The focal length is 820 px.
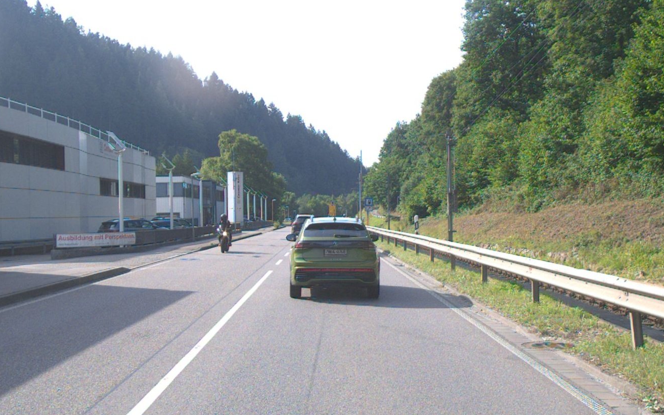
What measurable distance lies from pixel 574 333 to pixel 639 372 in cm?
297

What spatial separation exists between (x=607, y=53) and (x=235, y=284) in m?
53.7

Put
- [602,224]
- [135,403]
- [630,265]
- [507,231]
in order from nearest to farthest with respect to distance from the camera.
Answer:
[135,403] → [630,265] → [602,224] → [507,231]

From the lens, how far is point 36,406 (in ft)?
21.8

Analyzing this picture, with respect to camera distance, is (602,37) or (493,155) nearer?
(602,37)

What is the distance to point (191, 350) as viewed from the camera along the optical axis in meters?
9.41

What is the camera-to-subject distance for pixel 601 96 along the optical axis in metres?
48.1

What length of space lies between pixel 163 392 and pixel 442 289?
37.0 feet

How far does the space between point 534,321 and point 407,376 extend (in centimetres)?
391

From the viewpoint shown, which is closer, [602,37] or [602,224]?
[602,224]

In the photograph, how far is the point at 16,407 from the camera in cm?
665

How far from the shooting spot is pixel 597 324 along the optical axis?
34.8 ft

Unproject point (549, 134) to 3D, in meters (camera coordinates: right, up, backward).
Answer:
(14.02, 4.45, -52.43)

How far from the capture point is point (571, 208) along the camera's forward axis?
42925 mm

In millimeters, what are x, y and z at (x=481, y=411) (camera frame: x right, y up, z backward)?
(1205, -1567, -6555)

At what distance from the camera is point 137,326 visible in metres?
11.5

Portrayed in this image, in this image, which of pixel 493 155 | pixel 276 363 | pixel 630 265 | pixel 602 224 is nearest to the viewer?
pixel 276 363

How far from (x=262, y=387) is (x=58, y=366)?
2.47 metres

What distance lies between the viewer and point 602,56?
67.0m

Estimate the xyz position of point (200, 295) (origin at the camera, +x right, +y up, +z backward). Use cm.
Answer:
(-260, -165, -1611)

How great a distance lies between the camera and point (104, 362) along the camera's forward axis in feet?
28.5

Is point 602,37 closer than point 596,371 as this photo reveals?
No

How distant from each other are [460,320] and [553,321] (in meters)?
1.75
